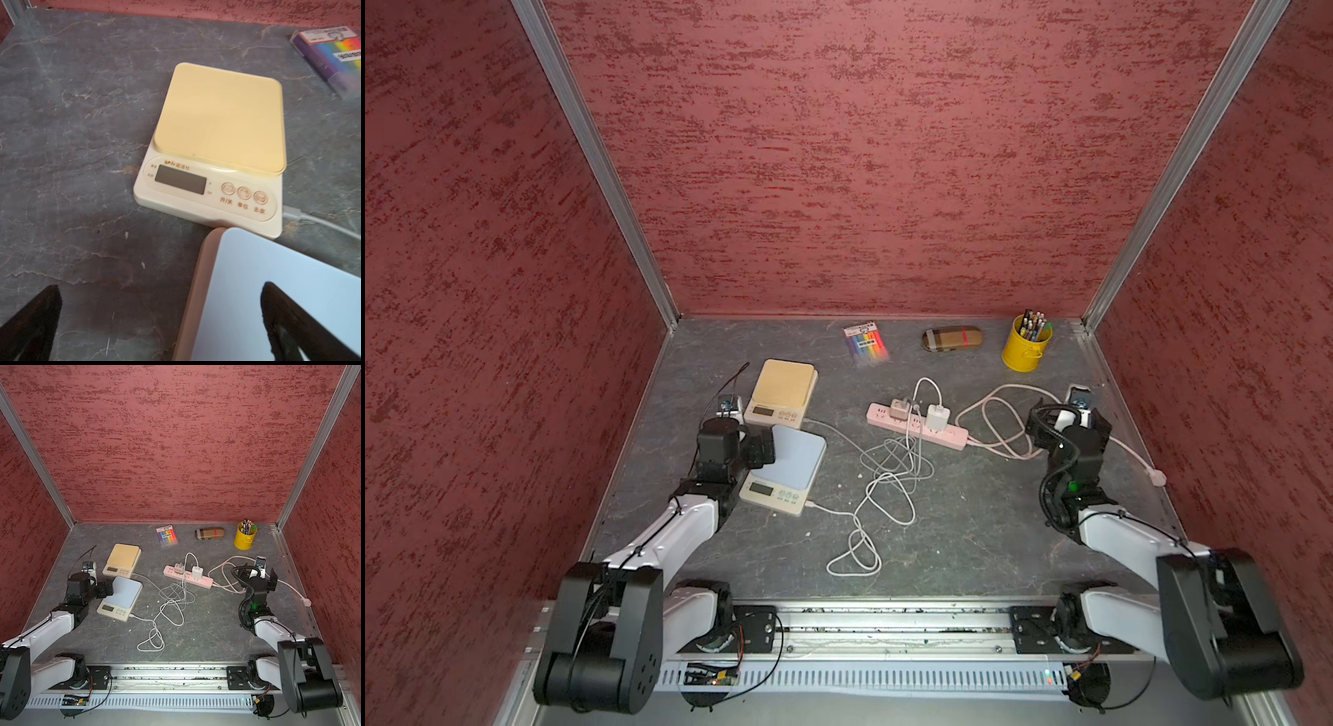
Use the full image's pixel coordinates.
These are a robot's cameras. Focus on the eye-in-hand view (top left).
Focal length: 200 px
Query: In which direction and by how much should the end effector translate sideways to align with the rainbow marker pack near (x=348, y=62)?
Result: Right: 268 millimetres
